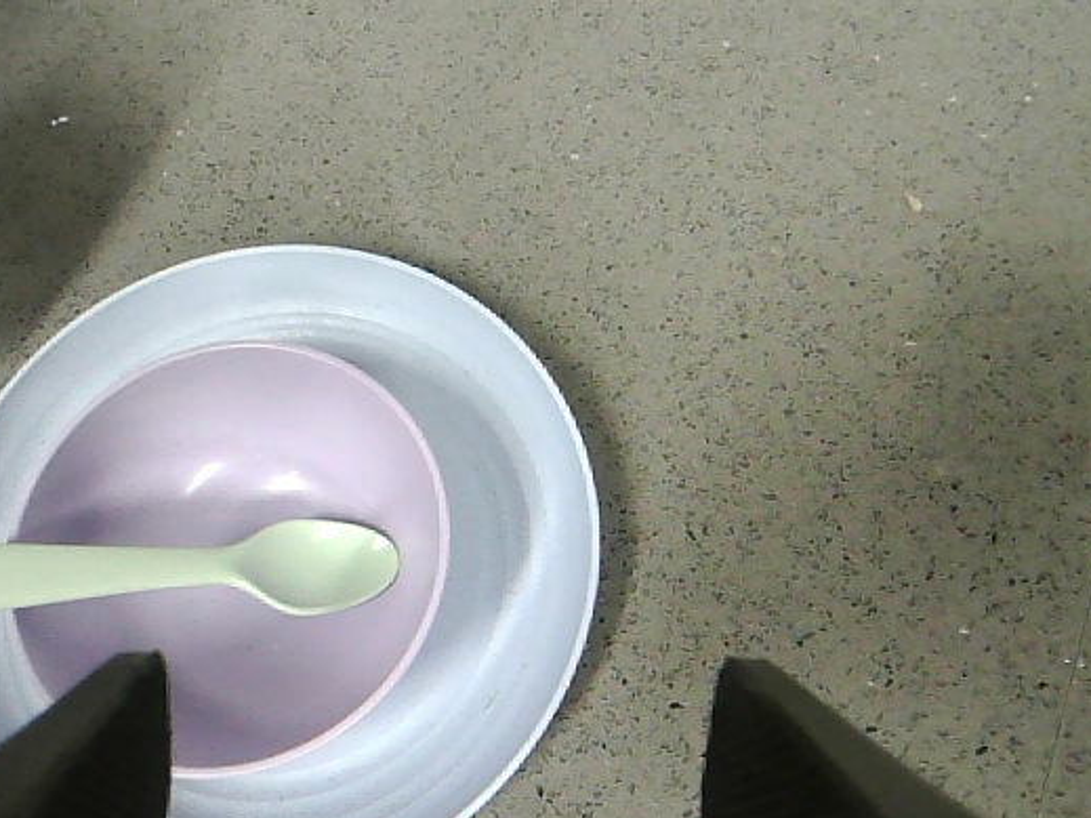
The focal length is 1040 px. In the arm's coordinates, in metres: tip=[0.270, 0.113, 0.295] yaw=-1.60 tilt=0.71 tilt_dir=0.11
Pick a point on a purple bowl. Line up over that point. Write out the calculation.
Purple bowl: pixel (232, 440)
Where the gripper would land: (511, 794)
Gap right in the picture ≈ -0.094 m
Gap up in the picture ≈ 0.114 m
Picture right, in the arm's axes = (cos(yaw), sin(yaw)) = (cos(-1.60), sin(-1.60)) = (-0.029, -1.000)
Picture up, in the arm's axes = (-sin(yaw), cos(yaw)) = (1.000, -0.029)
Move = gap right × picture right + gap up × picture up = -0.094 × (-0.029, -1.000) + 0.114 × (1.000, -0.029) = (0.117, 0.091) m
Target = tip + move = (0.270, 0.113) + (0.117, 0.091) = (0.387, 0.204) m
Distance to move = √(0.117² + 0.091²) = 0.148 m
Lined up before the move (within 0.02 m)? 0.148 ≥ 0.02, so no
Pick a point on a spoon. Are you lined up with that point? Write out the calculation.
Spoon: pixel (307, 566)
Where the gripper would land: (511, 794)
Gap right in the picture ≈ -0.066 m
Gap up in the picture ≈ 0.070 m
Picture right, in the arm's axes = (cos(yaw), sin(yaw)) = (cos(-1.60), sin(-1.60)) = (-0.029, -1.000)
Picture up, in the arm's axes = (-sin(yaw), cos(yaw)) = (1.000, -0.029)
Move = gap right × picture right + gap up × picture up = -0.066 × (-0.029, -1.000) + 0.070 × (1.000, -0.029) = (0.072, 0.064) m
Target = tip + move = (0.270, 0.113) + (0.072, 0.064) = (0.342, 0.177) m
Distance to move = √(0.072² + 0.064²) = 0.096 m
Lined up (within 0.02 m)? 0.096 ≥ 0.02, so no
